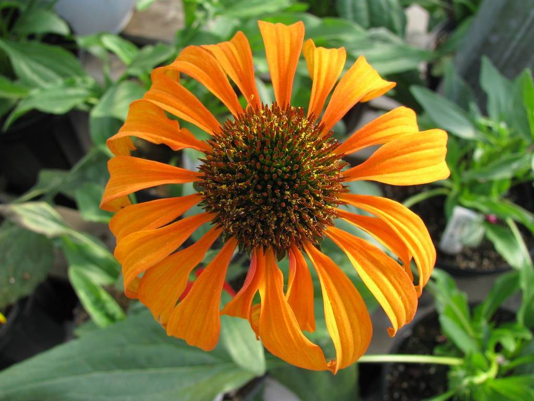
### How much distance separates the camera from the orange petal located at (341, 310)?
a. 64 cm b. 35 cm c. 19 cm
c. 19 cm

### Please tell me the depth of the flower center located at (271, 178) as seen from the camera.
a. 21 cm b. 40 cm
a. 21 cm

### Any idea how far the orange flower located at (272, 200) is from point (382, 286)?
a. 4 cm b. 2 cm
a. 4 cm

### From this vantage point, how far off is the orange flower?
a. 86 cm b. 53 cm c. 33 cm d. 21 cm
d. 21 cm

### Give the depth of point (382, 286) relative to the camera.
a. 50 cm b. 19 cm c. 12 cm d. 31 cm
b. 19 cm

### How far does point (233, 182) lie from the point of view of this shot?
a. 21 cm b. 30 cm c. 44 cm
a. 21 cm

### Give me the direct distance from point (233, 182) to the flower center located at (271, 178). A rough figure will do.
1 cm

